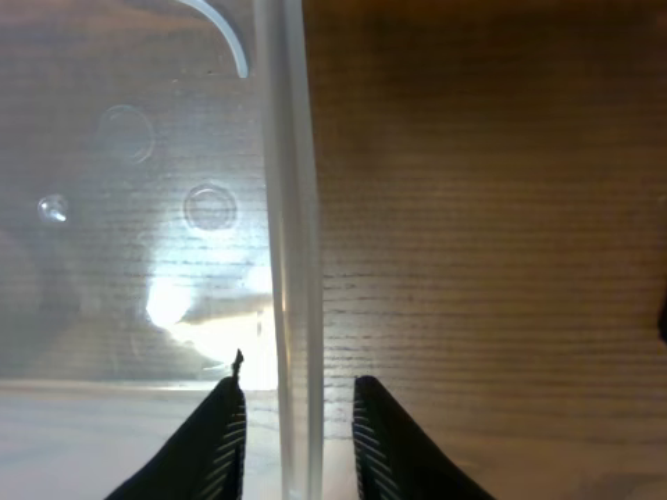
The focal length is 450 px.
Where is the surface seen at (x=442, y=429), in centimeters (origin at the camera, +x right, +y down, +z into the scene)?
(4.7, 7.9, 20.1)

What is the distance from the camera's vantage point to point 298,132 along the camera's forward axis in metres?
0.156

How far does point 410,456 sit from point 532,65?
13.6 cm

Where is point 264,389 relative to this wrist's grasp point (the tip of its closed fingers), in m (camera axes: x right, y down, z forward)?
(-0.022, 0.026, 0.098)

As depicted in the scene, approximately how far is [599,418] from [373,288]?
115 mm

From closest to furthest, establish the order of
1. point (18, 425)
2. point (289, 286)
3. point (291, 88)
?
point (291, 88) → point (289, 286) → point (18, 425)

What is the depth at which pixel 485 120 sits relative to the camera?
157mm

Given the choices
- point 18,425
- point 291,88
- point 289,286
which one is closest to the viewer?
point 291,88

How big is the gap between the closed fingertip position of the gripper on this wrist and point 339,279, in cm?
8.5

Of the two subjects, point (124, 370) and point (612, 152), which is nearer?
point (612, 152)

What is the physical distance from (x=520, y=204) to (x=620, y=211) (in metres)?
0.036

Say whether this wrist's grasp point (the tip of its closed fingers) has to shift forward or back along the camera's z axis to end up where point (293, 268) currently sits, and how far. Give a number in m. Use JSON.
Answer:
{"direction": "forward", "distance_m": 0.079}

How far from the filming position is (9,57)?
0.145 m

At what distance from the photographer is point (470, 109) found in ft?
0.512

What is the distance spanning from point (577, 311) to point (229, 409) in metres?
0.153

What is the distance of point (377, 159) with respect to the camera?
161mm

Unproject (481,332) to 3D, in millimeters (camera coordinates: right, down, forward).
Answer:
(59, 33, 185)

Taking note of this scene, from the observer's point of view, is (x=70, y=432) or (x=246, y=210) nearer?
(x=246, y=210)

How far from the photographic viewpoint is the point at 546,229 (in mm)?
171

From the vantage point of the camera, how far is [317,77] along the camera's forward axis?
0.151 metres

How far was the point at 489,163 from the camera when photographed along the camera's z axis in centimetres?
16.2

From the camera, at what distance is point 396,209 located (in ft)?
0.548

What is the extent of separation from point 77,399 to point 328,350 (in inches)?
4.56

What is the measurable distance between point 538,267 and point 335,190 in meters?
0.082

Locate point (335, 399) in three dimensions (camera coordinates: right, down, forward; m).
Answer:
(0.001, 0.064, 0.195)

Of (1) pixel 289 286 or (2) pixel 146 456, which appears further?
(2) pixel 146 456

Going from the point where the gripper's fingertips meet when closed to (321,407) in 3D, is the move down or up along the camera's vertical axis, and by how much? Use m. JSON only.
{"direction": "down", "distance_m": 0.034}
